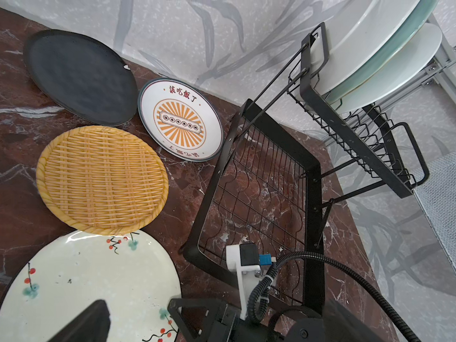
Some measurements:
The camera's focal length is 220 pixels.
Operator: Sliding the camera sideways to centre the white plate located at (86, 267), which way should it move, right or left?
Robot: Left.
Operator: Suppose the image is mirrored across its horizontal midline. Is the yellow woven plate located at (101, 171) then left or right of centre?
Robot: Left.
